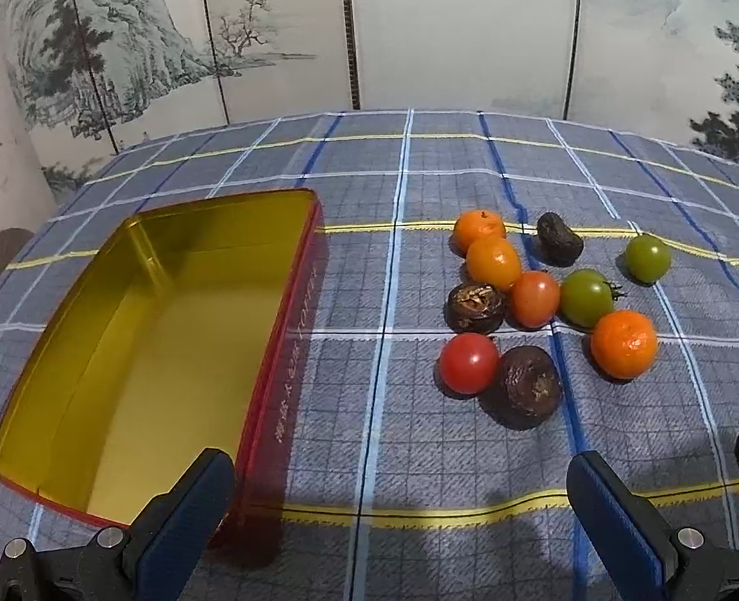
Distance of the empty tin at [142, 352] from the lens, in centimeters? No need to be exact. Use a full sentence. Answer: Relative to the camera, the empty tin at [142, 352] sits at a depth of 24 centimeters.
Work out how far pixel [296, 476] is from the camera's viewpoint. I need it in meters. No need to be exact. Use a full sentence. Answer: From the viewpoint of this photo, pixel [296, 476] is 0.17 meters away.
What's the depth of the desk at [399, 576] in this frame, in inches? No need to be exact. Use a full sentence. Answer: The estimated depth of the desk at [399, 576] from the camera is 5 inches.
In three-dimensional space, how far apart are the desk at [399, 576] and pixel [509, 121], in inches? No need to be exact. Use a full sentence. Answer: Pixel [509, 121] lies at a distance from the desk at [399, 576] of about 22 inches.
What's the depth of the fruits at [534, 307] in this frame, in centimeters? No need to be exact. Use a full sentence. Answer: From the lens, the fruits at [534, 307] is about 21 centimeters away.
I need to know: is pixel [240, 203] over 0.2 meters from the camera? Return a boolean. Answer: True
